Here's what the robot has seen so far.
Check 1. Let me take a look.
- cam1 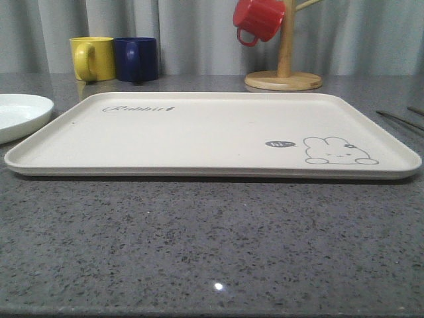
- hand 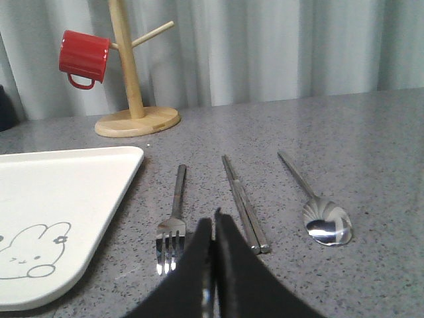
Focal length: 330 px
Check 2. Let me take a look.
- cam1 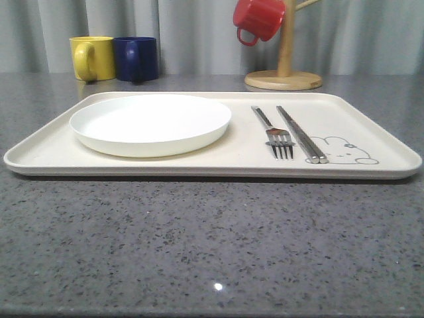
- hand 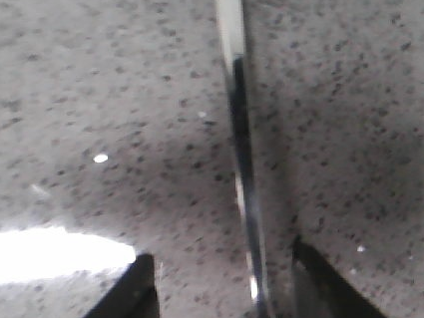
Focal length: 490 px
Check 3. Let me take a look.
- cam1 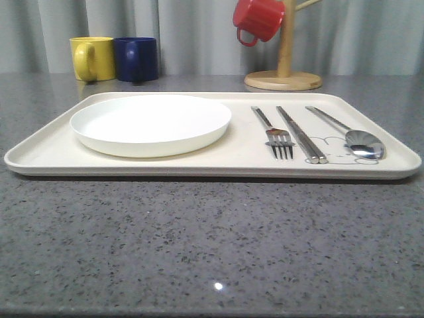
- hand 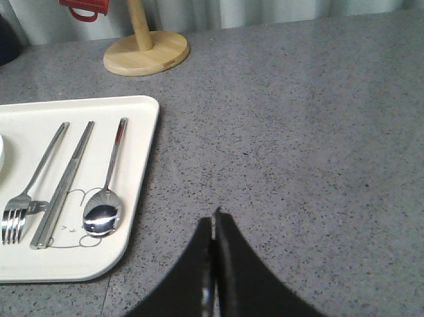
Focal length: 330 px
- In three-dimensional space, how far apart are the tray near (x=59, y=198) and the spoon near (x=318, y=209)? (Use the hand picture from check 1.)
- 265 mm
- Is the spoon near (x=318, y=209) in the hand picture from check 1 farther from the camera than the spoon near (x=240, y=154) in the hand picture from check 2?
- Yes
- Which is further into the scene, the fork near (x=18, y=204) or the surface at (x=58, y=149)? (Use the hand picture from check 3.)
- The surface at (x=58, y=149)
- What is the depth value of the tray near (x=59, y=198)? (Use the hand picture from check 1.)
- 354 mm
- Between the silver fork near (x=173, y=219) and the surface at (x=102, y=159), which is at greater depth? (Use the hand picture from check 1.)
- The surface at (x=102, y=159)
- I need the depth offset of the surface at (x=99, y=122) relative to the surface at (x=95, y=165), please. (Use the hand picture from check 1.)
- 152 mm
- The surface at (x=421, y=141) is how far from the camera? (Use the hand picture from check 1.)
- 415 mm
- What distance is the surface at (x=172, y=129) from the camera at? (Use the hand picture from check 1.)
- 540 mm
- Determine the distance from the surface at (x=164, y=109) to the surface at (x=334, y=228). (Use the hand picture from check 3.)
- 267 mm
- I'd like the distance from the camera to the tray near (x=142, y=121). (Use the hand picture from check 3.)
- 429 mm
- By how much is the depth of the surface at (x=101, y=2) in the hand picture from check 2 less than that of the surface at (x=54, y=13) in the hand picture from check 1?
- 459 mm
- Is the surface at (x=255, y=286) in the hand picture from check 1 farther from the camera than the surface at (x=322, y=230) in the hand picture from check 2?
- No
